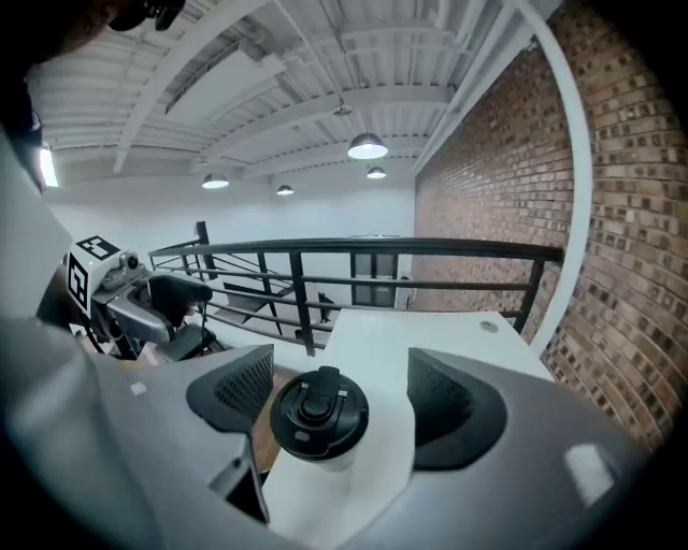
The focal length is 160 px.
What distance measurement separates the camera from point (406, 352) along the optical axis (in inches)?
14.45

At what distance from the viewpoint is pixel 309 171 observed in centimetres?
461.2

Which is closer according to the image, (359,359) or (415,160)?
(359,359)

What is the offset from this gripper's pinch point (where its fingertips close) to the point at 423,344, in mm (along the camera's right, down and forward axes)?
(219, 140, 279)

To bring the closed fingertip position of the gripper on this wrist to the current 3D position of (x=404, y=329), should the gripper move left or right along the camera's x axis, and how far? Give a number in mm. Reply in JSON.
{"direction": "right", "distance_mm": 190}

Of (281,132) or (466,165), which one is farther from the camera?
(281,132)

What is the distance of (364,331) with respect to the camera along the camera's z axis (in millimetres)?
459

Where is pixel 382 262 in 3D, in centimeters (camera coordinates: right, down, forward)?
(128.3, -30.2, 524.9)

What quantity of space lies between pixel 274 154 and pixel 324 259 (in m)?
3.329

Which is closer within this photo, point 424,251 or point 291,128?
point 424,251

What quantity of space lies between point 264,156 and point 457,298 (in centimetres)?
503.9

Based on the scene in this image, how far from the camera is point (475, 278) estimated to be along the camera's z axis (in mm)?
1437

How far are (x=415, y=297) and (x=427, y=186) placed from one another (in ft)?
8.970

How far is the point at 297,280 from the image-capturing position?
0.916 meters

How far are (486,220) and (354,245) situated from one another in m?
1.439

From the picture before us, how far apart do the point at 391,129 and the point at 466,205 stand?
7.358ft

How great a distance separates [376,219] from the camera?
15.378 feet

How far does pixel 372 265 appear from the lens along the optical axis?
17.432 feet

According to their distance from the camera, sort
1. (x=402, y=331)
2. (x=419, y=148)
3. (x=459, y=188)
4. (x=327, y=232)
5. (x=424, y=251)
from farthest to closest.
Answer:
(x=327, y=232) → (x=419, y=148) → (x=459, y=188) → (x=424, y=251) → (x=402, y=331)

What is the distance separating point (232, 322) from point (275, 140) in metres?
3.534

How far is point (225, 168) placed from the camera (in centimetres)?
333.3

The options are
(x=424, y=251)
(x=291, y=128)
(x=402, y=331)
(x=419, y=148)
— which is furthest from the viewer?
(x=419, y=148)

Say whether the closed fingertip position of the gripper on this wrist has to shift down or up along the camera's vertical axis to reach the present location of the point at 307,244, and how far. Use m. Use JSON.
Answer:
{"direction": "up", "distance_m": 0.195}

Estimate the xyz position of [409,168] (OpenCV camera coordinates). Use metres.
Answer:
(1.853, -2.924, 3.934)

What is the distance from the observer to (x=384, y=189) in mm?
4327

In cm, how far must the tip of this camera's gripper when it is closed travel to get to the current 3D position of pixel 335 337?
36.1

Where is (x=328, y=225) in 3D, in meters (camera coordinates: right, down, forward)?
(-0.476, -1.508, 5.094)
